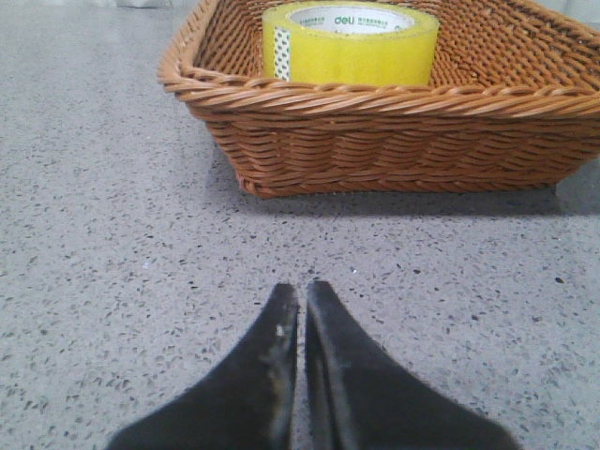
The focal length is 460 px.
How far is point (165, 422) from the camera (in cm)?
5.6
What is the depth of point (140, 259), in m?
0.194
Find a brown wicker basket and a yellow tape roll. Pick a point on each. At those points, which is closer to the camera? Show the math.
Brown wicker basket: pixel (504, 117), depth ≈ 18.4 cm
Yellow tape roll: pixel (351, 42), depth ≈ 24.9 cm
Depths: 18.4 < 24.9
Answer: brown wicker basket
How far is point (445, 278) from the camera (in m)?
0.192
